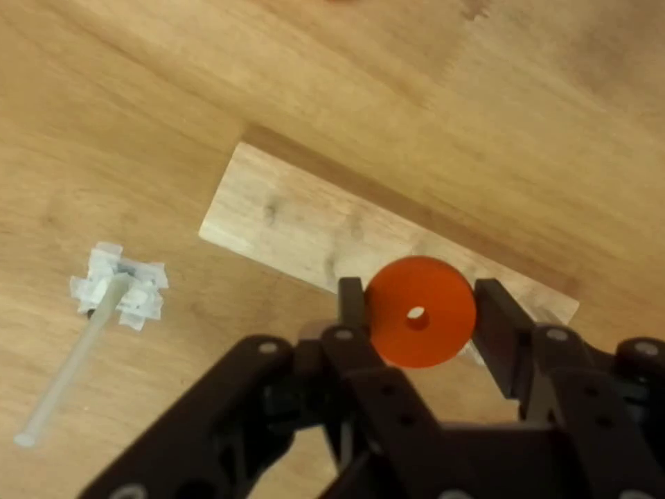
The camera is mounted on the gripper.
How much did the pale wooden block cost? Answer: The photo doesn't show any price, so I can't tell what the block cost.
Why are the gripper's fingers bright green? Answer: They aren't green; they're black.
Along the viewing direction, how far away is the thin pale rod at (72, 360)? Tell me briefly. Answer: 0.221 m or so.
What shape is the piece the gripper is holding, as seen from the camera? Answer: It looks round, like a disc or ring with a small hole in the middle.
